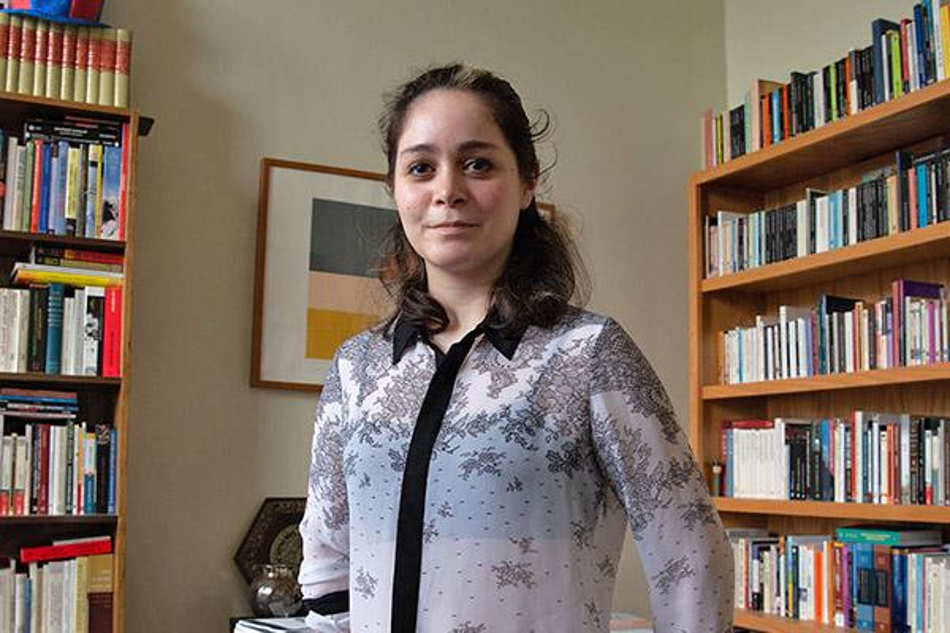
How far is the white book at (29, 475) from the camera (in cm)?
263.9
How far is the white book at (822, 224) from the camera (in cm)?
312.5
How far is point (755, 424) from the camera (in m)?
3.320
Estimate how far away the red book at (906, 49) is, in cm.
284.6
